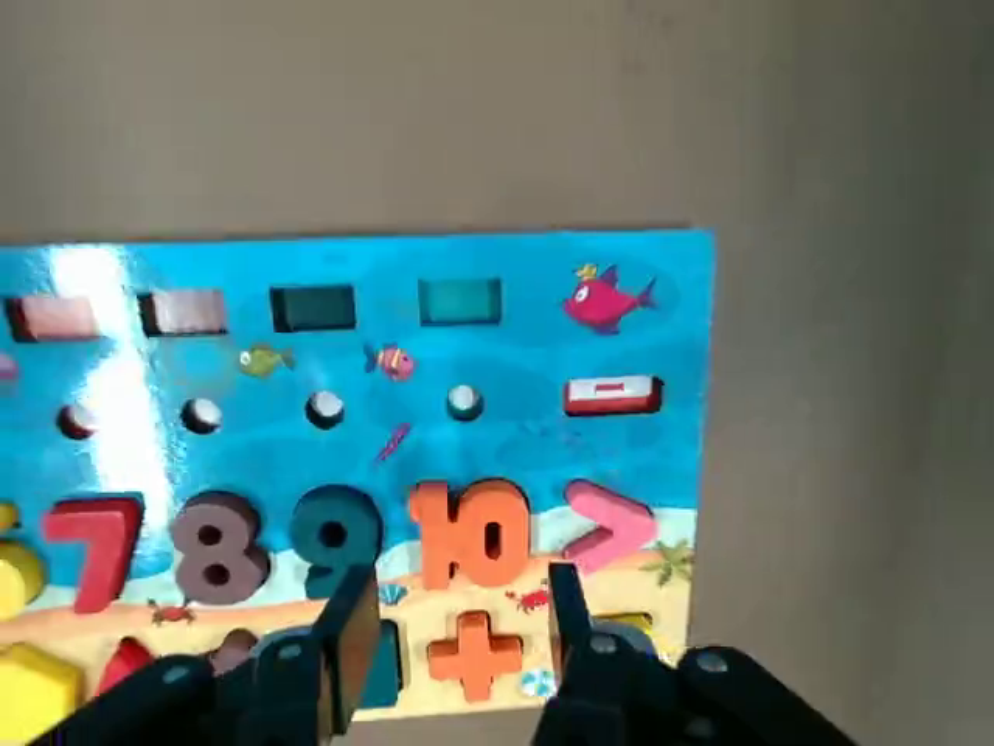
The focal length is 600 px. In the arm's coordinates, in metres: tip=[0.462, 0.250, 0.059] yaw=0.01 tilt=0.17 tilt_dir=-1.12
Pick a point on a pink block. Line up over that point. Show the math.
Pink block: pixel (626, 524)
Going straight down, the gripper lands at: (464, 507)
Error right in the image ≈ 0.056 m
Error up in the image ≈ -0.012 m
Image right, in the arm's axes = (cos(yaw), sin(yaw)) = (cos(0.01), sin(0.01)) = (1.000, 0.010)
Image up, in the arm's axes = (-sin(yaw), cos(yaw)) = (-0.010, 1.000)
Move = error right * image right + error up * image up = 0.056 * (1.000, 0.010) + (-0.012) * (-0.010, 1.000) = (0.056, -0.011) m
New position = tip + move = (0.462, 0.250) + (0.056, -0.011) = (0.518, 0.239) m
Length of the move = sqrt(0.056^2 + (-0.011)^2) = 0.057 m
Lined up to begin with (within 0.02 m)? 0.057 >= 0.02, so no
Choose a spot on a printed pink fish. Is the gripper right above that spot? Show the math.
Printed pink fish: pixel (595, 303)
Going straight down, the gripper lands at: (464, 507)
Error right in the image ≈ 0.043 m
Error up in the image ≈ 0.066 m
Image right, in the arm's axes = (cos(yaw), sin(yaw)) = (cos(0.01), sin(0.01)) = (1.000, 0.010)
Image up, in the arm's axes = (-sin(yaw), cos(yaw)) = (-0.010, 1.000)
Move = error right * image right + error up * image up = 0.043 * (1.000, 0.010) + 0.066 * (-0.010, 1.000) = (0.042, 0.066) m
New position = tip + move = (0.462, 0.250) + (0.042, 0.066) = (0.504, 0.316) m
Length of the move = sqrt(0.042^2 + 0.066^2) = 0.078 m
Lined up (within 0.02 m)? 0.078 >= 0.02, so no
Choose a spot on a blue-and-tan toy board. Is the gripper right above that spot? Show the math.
Blue-and-tan toy board: pixel (239, 420)
Going straight down, the gripper lands at: (464, 507)
Error right in the image ≈ -0.072 m
Error up in the image ≈ 0.030 m
Image right, in the arm's axes = (cos(yaw), sin(yaw)) = (cos(0.01), sin(0.01)) = (1.000, 0.010)
Image up, in the arm's axes = (-sin(yaw), cos(yaw)) = (-0.010, 1.000)
Move = error right * image right + error up * image up = -0.072 * (1.000, 0.010) + 0.030 * (-0.010, 1.000) = (-0.072, 0.029) m
New position = tip + move = (0.462, 0.250) + (-0.072, 0.029) = (0.390, 0.279) m
Length of the move = sqrt((-0.072)^2 + 0.029^2) = 0.078 m
Lined up (within 0.02 m)? 0.078 >= 0.02, so no
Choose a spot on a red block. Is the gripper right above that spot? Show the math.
Red block: pixel (104, 524)
Going straight down, the gripper lands at: (464, 507)
Error right in the image ≈ -0.115 m
Error up in the image ≈ -0.002 m
Image right, in the arm's axes = (cos(yaw), sin(yaw)) = (cos(0.01), sin(0.01)) = (1.000, 0.010)
Image up, in the arm's axes = (-sin(yaw), cos(yaw)) = (-0.010, 1.000)
Move = error right * image right + error up * image up = -0.115 * (1.000, 0.010) + (-0.002) * (-0.010, 1.000) = (-0.115, -0.003) m
New position = tip + move = (0.462, 0.250) + (-0.115, -0.003) = (0.347, 0.247) m
Length of the move = sqrt((-0.115)^2 + (-0.003)^2) = 0.115 m
Lined up (within 0.02 m)? 0.115 >= 0.02, so no
